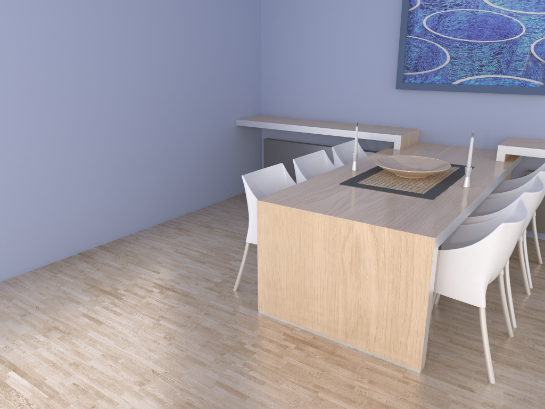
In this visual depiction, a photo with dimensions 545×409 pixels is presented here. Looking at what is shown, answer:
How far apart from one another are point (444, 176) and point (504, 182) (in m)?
0.69

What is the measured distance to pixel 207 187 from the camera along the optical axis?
4.85m

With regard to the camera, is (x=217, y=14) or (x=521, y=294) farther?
(x=217, y=14)

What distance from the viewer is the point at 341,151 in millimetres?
4030

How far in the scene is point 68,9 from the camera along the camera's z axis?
10.9 feet

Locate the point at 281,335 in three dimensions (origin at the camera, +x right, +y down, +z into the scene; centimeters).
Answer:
(5, 73, 265)

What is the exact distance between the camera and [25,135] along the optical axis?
10.6ft

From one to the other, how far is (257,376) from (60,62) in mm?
2562

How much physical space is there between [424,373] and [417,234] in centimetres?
72

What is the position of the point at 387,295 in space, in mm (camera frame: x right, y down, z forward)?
(565, 447, 2327)

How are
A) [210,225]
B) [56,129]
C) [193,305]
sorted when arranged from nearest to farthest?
[193,305]
[56,129]
[210,225]

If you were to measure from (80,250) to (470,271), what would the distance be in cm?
290

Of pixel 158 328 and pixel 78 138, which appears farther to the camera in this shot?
pixel 78 138

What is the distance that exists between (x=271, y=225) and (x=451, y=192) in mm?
1097

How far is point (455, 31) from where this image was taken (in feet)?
12.9

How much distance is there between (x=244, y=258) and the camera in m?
3.04

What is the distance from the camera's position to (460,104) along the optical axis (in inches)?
162

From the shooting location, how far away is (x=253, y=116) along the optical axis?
523 cm

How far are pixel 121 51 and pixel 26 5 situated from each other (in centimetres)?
77

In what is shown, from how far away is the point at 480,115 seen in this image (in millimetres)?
4043

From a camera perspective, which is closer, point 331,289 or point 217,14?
point 331,289

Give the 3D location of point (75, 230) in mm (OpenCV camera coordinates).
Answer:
(-1539, 206, 3684)

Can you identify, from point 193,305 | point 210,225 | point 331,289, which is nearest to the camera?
point 331,289
